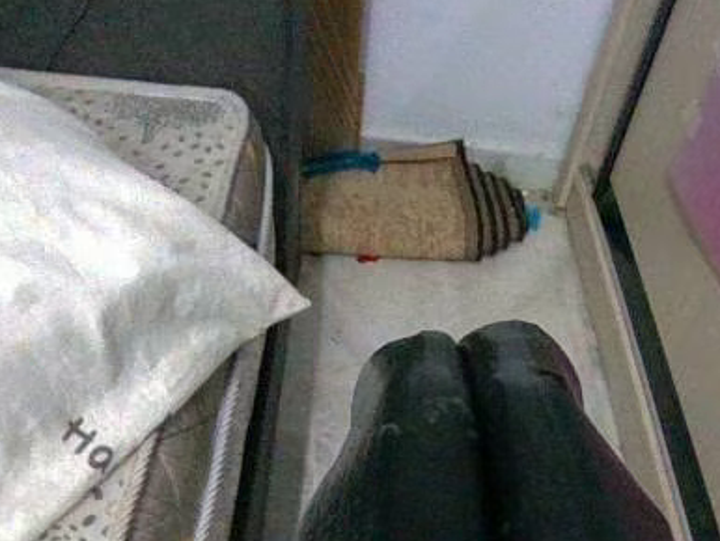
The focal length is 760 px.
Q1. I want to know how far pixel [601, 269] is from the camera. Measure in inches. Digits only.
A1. 42.8

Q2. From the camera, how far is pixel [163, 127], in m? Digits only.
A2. 0.736

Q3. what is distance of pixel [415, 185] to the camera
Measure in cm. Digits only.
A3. 118.0

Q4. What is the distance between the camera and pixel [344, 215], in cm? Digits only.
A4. 113.6

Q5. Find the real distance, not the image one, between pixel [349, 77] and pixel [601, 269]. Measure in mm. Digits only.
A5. 466

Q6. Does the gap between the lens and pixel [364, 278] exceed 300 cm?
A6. No

